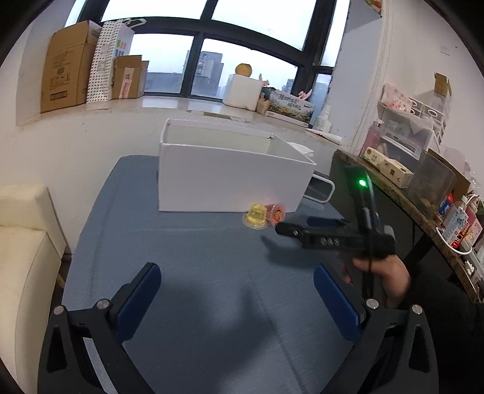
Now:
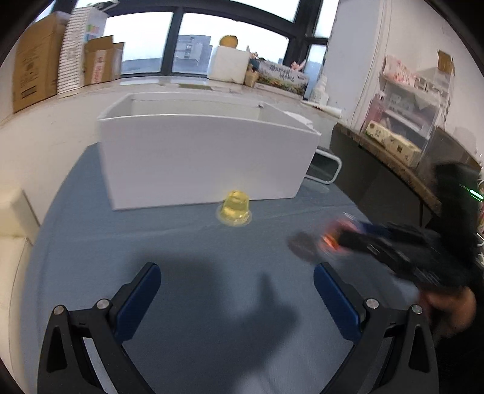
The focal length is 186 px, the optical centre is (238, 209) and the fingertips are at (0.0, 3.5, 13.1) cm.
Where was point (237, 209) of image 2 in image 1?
[257, 217]
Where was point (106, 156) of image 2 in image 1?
[161, 171]
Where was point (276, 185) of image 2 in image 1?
[282, 201]
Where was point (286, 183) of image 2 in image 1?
[288, 200]
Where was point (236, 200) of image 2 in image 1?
[257, 211]
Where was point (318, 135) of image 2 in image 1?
[314, 164]
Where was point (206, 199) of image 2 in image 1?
[230, 209]
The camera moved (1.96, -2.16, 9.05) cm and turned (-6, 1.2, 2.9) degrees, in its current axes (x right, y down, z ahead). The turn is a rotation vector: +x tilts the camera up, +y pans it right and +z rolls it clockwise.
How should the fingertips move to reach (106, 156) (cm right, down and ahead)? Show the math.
In image 1: (161, 171)
Lens distortion: too large to triangulate
Depth ≈ 15.6 cm
Right of the camera ≈ -14.1 cm
Down from the camera ≈ -5.6 cm
From the fingertips = (right, down, depth) − fingertips = (-14.1, -5.6, 15.6) − (0.0, 3.5, 13.1) = (-14.1, -9.1, 2.5) cm
Between the fingers? no
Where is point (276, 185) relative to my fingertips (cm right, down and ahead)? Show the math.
In image 1: (282, 201)
Lens distortion: small
Corrected for the turn = (282, 201) rotated by (6, -1.2, -2.9) degrees = (277, 179)
Shift in y = 179 − 185 = -6 px, too small to triangulate
Depth ≈ 27.4 cm
Right of the camera ≈ 5.8 cm
Down from the camera ≈ -3.7 cm
From the fingertips = (right, down, depth) − fingertips = (5.8, -3.7, 27.4) − (0.0, 3.5, 13.1) = (5.8, -7.2, 14.3) cm
Between the fingers? no
